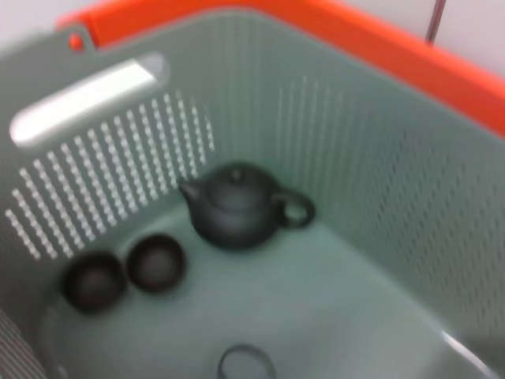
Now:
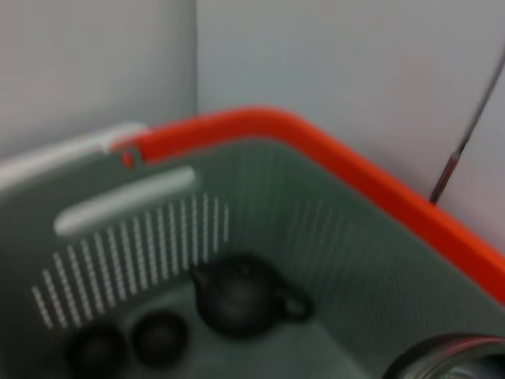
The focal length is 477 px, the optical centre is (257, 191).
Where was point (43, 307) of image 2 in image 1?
[24, 235]
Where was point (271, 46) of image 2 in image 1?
out of view
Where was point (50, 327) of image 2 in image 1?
[38, 257]
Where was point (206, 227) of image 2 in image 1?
[188, 137]
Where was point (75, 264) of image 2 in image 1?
[49, 183]
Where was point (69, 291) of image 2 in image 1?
[49, 216]
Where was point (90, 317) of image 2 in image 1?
[81, 245]
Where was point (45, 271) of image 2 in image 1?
[15, 191]
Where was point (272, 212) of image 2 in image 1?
[257, 110]
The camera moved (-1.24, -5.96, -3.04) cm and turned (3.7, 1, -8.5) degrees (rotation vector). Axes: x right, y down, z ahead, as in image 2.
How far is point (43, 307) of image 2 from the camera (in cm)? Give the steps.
In image 1: (24, 235)
Lens distortion: small
Corrected for the turn = (24, 235) rotated by (-3.7, -1, 8.5) degrees = (6, 231)
Shift in y = 231 - 307 = -76 px
Pixels from centre = 231 - 191 = 40 px
Depth = (focal length * move down - pixels from centre * move ahead) / shift = (477 * (-5.96) - 40 * (-3.04)) / (-76) = (-2842.92 - (-121.6)) / (-76) = -2721.32 / (-76) = 35.8 cm
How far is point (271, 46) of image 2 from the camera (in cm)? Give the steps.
In image 1: out of view, so can't triangulate
Depth by eye: about 46.6 cm
